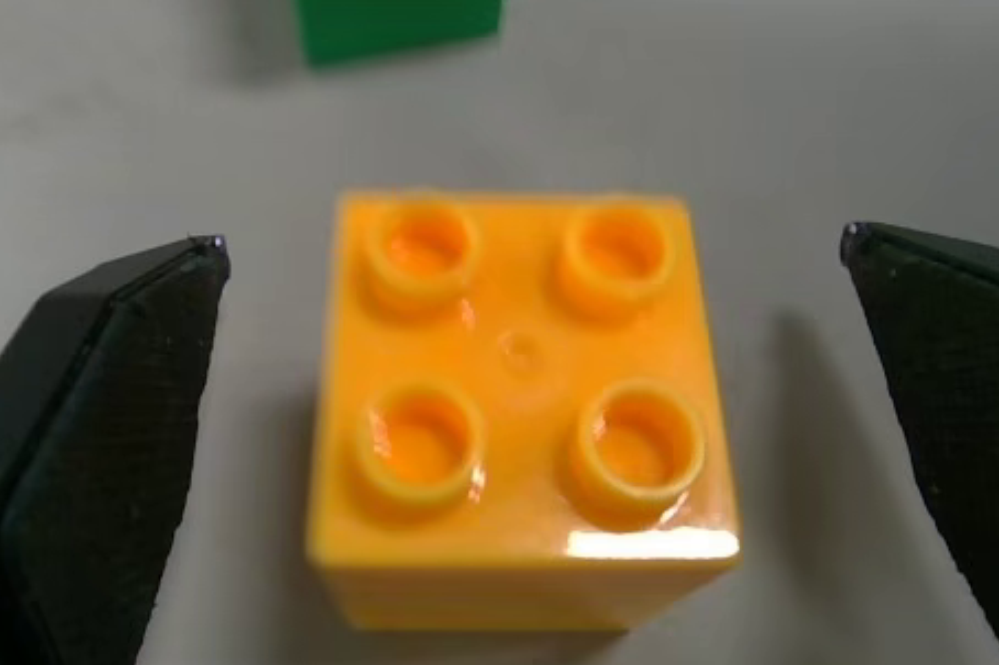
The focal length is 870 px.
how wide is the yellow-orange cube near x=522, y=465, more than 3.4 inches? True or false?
false

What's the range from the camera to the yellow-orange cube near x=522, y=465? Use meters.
Estimated at 0.072 meters.

